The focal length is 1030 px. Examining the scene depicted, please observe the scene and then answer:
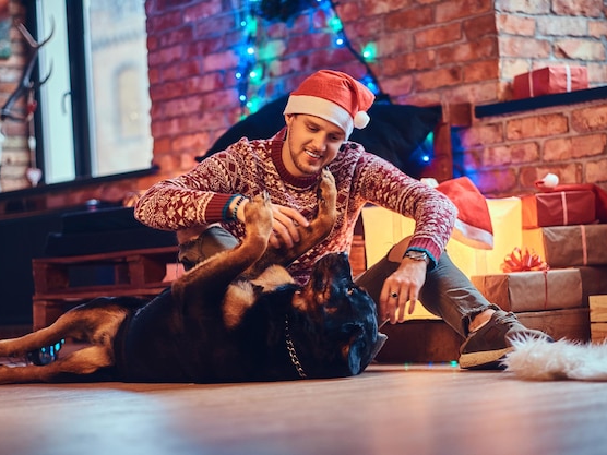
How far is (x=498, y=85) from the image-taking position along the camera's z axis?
407cm

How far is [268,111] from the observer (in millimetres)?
4337

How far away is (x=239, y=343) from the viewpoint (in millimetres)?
2443

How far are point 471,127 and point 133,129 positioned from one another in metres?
2.91

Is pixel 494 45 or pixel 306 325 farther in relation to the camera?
pixel 494 45

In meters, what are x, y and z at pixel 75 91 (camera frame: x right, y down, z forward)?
(-1.47, -0.88, 6.64)

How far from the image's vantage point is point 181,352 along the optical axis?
2.54 metres

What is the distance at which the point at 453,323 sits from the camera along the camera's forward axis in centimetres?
271

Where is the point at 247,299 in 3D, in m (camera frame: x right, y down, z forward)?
(-0.13, 0.17, 2.45)

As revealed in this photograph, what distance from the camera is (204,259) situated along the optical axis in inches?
107

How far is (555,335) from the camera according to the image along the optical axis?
3241mm

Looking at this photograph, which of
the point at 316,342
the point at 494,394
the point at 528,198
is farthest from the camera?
the point at 528,198

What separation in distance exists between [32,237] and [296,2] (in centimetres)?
227

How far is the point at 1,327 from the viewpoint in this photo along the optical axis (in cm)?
604

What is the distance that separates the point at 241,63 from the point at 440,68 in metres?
1.22

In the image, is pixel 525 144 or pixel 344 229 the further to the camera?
pixel 525 144

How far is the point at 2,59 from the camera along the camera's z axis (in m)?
6.70

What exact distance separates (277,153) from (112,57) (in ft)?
12.8

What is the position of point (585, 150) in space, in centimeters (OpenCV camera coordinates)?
(107, -29, 387)

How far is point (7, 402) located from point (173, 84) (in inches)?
132

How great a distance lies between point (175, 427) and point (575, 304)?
1950mm

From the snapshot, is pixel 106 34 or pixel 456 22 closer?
pixel 456 22

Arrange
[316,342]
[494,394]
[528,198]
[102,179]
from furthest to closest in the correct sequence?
[102,179] → [528,198] → [316,342] → [494,394]
